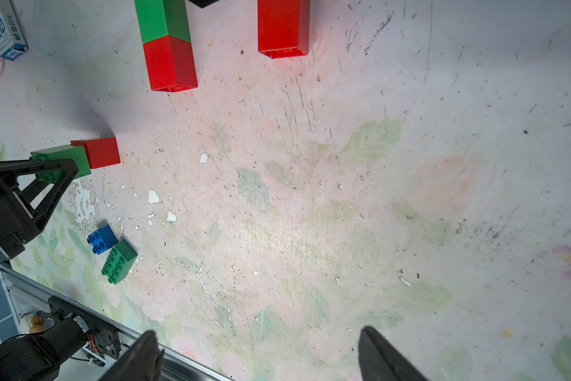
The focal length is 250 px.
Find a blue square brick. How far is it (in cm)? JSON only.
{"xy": [103, 239], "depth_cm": 37.2}
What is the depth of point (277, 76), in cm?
22.2
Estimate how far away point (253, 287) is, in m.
0.302
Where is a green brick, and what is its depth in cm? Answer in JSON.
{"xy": [159, 3], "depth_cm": 21.5}
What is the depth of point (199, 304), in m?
0.350
